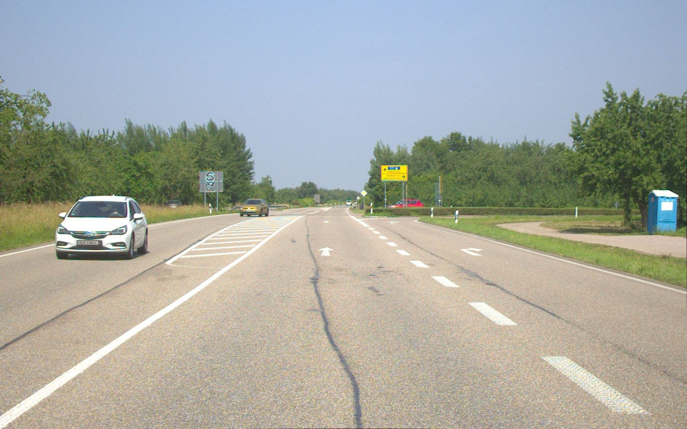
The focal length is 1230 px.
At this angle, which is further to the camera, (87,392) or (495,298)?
(495,298)

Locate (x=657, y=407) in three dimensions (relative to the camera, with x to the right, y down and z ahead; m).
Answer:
(2.30, 1.42, 8.91)

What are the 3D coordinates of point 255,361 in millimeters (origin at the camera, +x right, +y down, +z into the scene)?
(-779, 1369, 11154)

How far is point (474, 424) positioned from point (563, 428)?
1.91ft

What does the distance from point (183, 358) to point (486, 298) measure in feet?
25.8

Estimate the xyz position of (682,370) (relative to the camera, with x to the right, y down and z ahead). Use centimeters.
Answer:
(298, 139, 1072)

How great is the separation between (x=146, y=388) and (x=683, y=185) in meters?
58.5

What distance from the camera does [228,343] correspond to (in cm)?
1257

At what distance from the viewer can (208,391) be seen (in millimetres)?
9457

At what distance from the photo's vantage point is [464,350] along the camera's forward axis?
39.5 feet

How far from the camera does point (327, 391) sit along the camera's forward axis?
939 cm

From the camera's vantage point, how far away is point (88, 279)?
21881 mm

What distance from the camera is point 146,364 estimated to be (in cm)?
1095

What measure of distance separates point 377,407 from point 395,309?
7.83m

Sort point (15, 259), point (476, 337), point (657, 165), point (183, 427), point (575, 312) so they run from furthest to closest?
point (657, 165) > point (15, 259) > point (575, 312) > point (476, 337) > point (183, 427)

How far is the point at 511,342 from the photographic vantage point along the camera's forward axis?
12825 millimetres

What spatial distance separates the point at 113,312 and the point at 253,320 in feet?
6.86

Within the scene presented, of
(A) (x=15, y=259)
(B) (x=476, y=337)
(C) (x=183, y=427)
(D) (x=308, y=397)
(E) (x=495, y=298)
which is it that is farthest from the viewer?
(A) (x=15, y=259)

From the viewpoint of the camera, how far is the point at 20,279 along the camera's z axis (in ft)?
71.5

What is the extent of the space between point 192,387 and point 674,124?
5811cm

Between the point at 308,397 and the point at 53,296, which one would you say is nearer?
the point at 308,397

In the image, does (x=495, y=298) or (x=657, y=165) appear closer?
(x=495, y=298)

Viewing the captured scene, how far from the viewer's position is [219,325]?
14.2 meters
